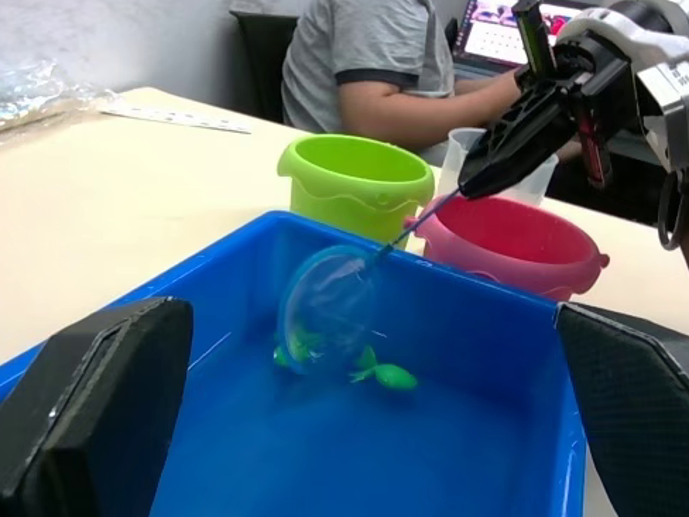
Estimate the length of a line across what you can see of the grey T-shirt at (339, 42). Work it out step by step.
Physical span ≈ 26.1 cm
Edge pixels: (286, 60), (436, 10)
Span in the image = √((436 − 286)² + (60 − 10)²) = 158 px
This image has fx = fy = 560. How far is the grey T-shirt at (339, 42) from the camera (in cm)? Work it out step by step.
Depth = focal length × physical span / span in the image = 560 × 26.1 / 158 = 92.5 cm
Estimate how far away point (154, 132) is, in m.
0.640
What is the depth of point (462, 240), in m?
0.289
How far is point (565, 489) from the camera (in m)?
0.174
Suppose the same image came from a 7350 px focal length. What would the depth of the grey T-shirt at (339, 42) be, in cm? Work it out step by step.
Depth = focal length × physical span / span in the image = 7350 × 26.1 / 158 = 1214.1 cm
